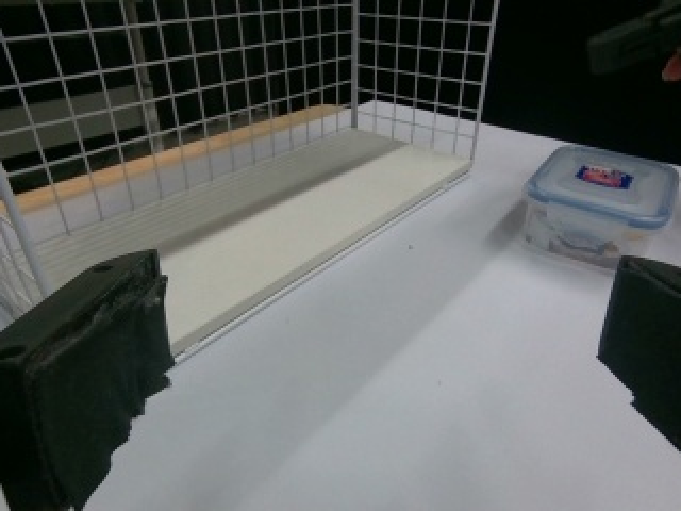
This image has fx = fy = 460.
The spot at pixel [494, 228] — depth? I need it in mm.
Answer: 380 millimetres
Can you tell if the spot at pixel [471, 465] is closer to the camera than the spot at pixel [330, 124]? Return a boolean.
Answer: true
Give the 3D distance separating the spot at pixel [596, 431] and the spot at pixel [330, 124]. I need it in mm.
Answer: 456 millimetres
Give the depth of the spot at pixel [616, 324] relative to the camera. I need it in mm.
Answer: 85 millimetres
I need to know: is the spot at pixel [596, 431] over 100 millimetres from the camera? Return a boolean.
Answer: true
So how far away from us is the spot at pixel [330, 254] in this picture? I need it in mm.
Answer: 333 millimetres
